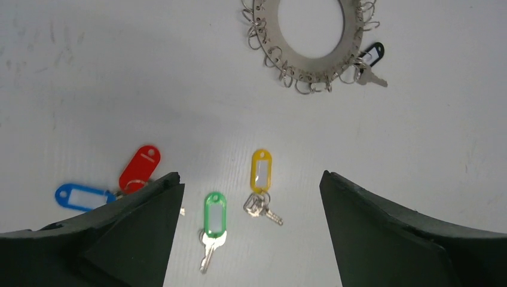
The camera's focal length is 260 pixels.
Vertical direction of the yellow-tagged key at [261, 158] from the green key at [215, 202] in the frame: up
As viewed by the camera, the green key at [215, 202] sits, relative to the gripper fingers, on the left.
